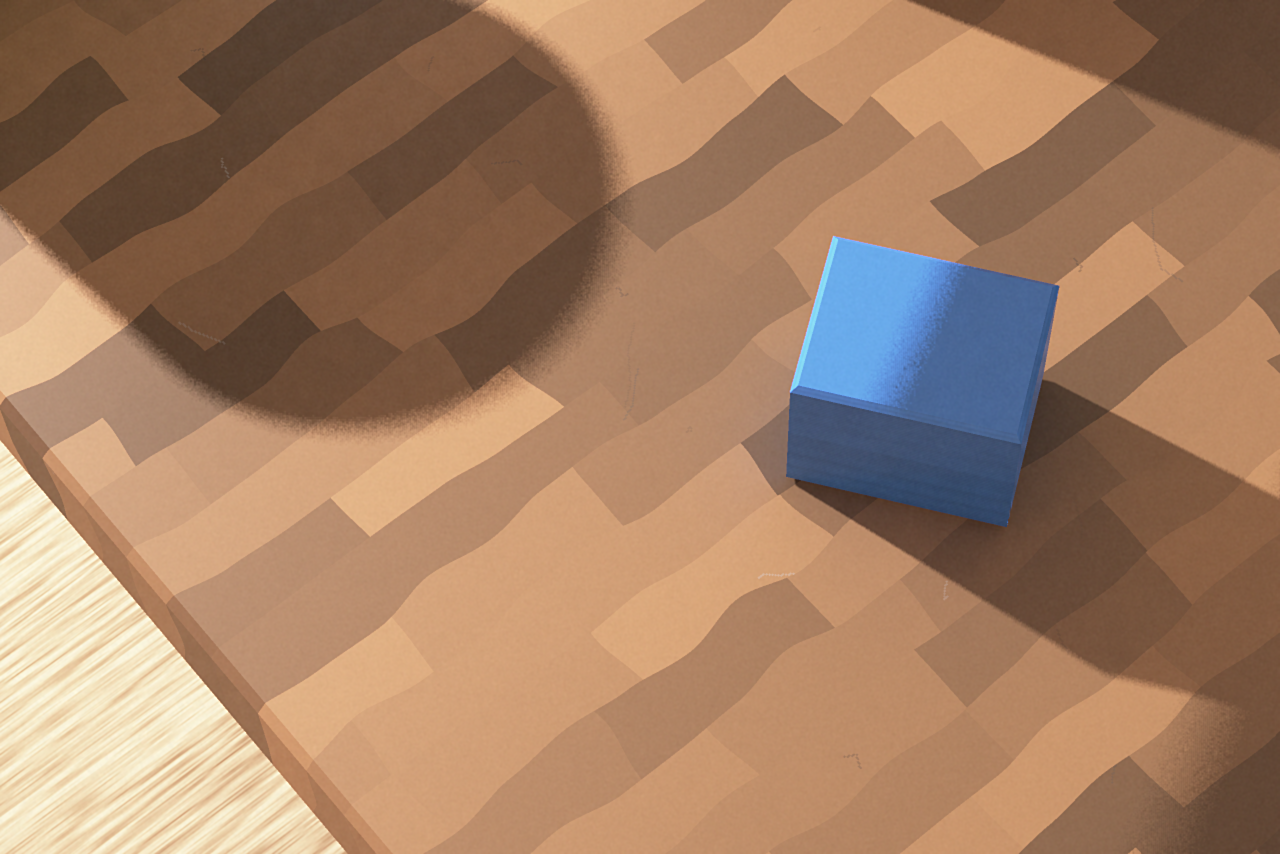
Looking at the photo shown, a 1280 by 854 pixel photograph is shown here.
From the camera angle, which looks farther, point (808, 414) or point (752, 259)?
point (752, 259)

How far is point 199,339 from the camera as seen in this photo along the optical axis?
0.692m

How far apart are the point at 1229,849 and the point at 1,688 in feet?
2.553

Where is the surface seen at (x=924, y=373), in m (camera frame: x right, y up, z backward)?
(0.052, 0.010, -0.643)

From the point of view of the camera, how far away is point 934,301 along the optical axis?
65.0 centimetres

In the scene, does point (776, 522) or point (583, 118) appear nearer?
point (776, 522)

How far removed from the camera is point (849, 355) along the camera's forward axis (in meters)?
0.645

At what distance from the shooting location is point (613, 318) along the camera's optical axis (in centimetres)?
69.2

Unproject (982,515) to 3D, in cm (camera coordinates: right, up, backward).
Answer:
(6.5, -1.7, -66.7)

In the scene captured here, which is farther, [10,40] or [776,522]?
[10,40]

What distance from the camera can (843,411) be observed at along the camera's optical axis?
2.115 ft

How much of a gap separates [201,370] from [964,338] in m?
0.152

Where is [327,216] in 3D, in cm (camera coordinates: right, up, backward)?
(-6.3, 4.2, -70.4)

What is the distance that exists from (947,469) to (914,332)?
0.027m

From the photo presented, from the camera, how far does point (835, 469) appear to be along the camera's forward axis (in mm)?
666

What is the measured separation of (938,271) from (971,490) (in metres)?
0.042

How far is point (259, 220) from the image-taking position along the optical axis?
0.704m

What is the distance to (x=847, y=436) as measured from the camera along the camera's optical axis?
65.3 cm

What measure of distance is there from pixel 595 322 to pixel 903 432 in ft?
0.253

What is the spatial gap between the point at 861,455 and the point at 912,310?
30mm

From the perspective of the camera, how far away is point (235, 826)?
4.284ft
